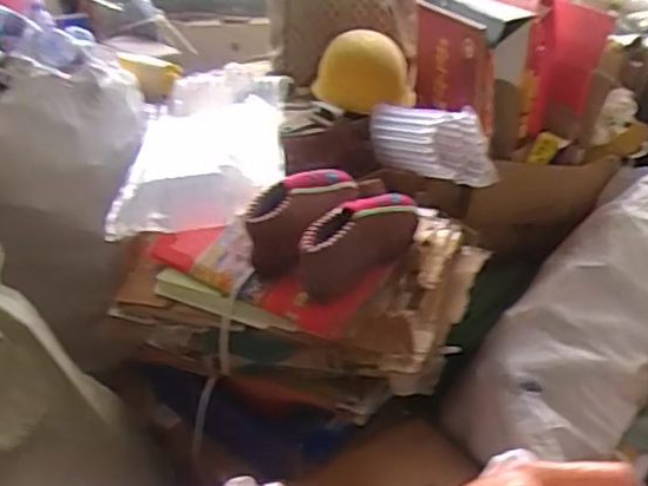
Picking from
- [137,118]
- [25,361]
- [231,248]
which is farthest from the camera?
[137,118]

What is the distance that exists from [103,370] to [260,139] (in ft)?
2.007

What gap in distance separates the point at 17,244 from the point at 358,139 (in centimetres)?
71.4

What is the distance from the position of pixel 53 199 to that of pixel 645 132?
1.172 metres

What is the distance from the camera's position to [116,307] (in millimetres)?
1389

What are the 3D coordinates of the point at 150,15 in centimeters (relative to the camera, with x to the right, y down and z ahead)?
(-45.3, -59.4, 183.4)

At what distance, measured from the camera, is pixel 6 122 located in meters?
1.329

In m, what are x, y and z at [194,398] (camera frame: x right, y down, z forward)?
(-0.282, 0.338, 1.522)

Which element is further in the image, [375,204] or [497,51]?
[497,51]

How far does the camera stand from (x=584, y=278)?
4.245 ft

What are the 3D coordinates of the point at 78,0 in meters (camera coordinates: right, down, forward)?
(-0.651, -0.644, 1.872)

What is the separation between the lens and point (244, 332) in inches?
50.07

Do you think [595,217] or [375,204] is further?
[595,217]

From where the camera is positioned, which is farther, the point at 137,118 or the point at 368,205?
the point at 137,118

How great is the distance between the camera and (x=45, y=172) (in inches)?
54.24

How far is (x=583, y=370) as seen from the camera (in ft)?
3.975

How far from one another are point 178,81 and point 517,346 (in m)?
0.925

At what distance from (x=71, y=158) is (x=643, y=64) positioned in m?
1.229

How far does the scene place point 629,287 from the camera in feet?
4.225

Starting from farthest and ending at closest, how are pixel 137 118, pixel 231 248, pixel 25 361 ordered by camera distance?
pixel 137 118 → pixel 231 248 → pixel 25 361

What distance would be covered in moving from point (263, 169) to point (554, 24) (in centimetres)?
64.3

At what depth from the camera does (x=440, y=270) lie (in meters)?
1.244

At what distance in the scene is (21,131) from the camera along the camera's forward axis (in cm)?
133.6
